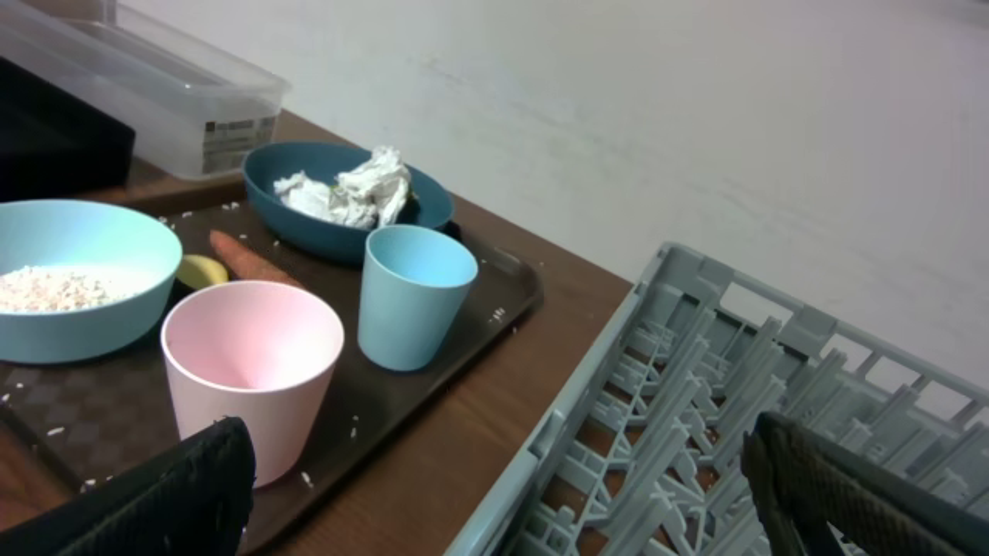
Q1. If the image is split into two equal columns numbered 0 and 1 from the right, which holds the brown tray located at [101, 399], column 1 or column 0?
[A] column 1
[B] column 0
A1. [A] column 1

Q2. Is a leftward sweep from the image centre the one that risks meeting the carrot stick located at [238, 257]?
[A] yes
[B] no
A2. [A] yes

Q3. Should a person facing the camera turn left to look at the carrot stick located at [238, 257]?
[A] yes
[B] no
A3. [B] no

